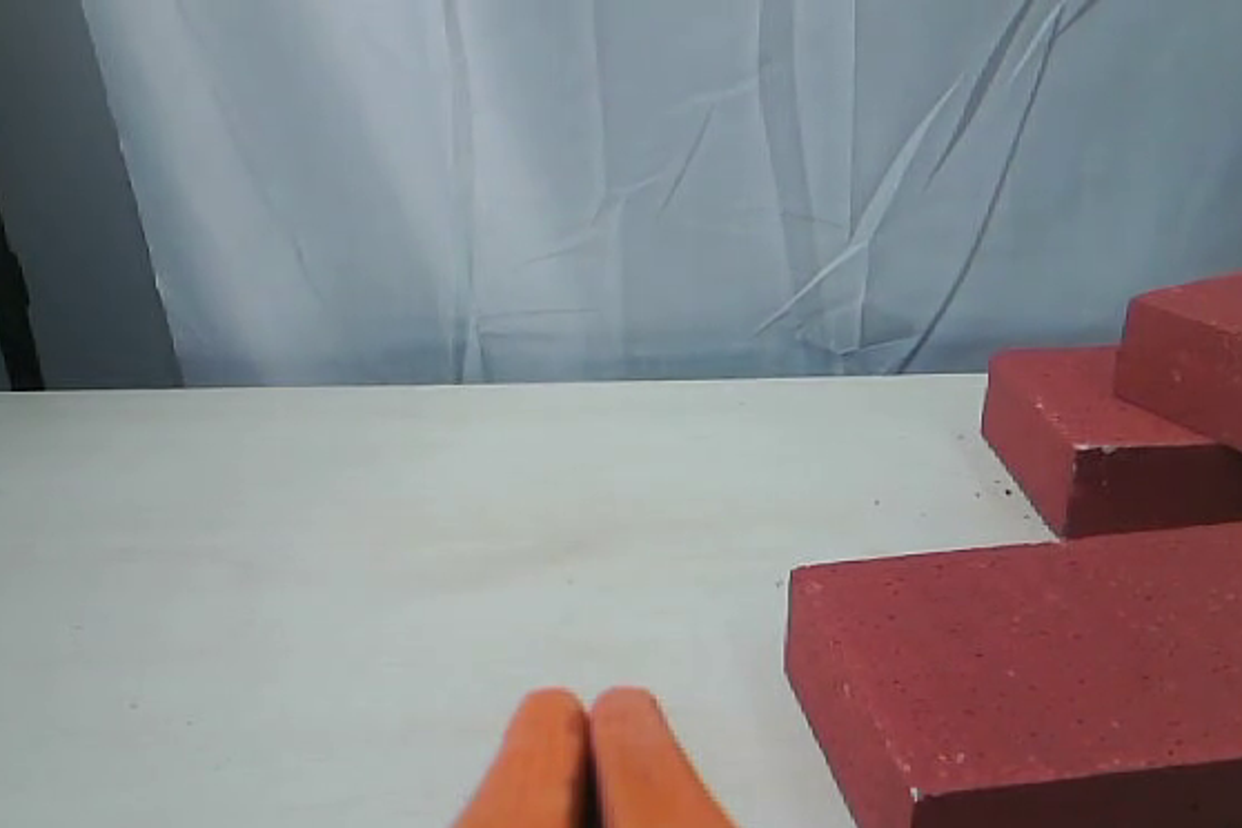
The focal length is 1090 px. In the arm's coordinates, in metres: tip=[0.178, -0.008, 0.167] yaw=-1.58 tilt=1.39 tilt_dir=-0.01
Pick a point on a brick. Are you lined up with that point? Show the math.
Brick: at (1047, 722)
Going straight down, the gripper lands: below the image
Error right in the image ≈ 0.139 m
Error up in the image ≈ 0.159 m
Image right, in the arm's axes = (cos(yaw), sin(yaw)) = (cos(-1.58), sin(-1.58)) = (-0.009, -1.000)
Image up, in the arm's axes = (-sin(yaw), cos(yaw)) = (1.000, -0.009)
Move = error right × image right + error up × image up = 0.139 × (-0.009, -1.000) + 0.159 × (1.000, -0.009) = (0.158, -0.140) m
Goal = tip + move = (0.178, -0.008) + (0.158, -0.140) = (0.336, -0.148) m
Distance to move = √(0.158² + (-0.140)²) = 0.211 m
Lined up (within 0.02 m)? 0.211 ≥ 0.02, so no
